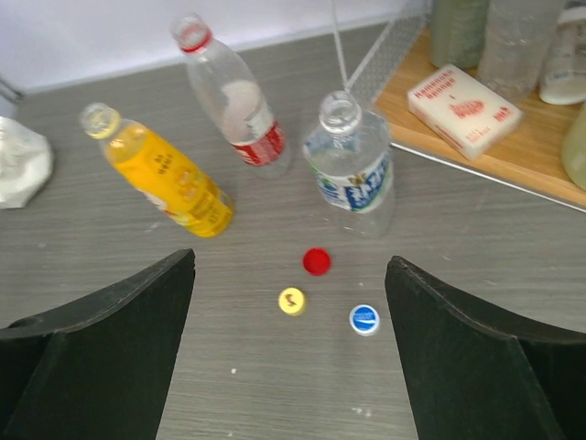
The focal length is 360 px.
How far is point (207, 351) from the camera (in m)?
0.42
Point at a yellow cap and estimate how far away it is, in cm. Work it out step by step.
Location: (291, 298)
Opposite edges: (282, 291), (302, 311)
Span in the image = sqrt((302 - 282)**2 + (311 - 291)**2) = 28 px
Actual span ~ 3.2 cm
Distance = focal length * actual span / span in the image = 360 * 3.2 / 28 = 41.1 cm
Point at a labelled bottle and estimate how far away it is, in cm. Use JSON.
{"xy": [346, 150], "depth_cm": 28.4}
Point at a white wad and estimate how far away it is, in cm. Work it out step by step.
Location: (25, 150)
Opposite edges: (26, 128), (26, 203)
Span in the image = 203 - 128 = 75 px
Actual span ~ 12.8 cm
Distance = focal length * actual span / span in the image = 360 * 12.8 / 75 = 61.4 cm
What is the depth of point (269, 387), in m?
0.38
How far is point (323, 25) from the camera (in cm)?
60.1
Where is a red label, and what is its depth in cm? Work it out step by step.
Location: (259, 153)
Opposite edges: (241, 158), (284, 135)
Span in the image = sqrt((284 - 241)**2 + (158 - 135)**2) = 49 px
Actual span ~ 6.0 cm
Distance = focal length * actual span / span in the image = 360 * 6.0 / 49 = 44.1 cm
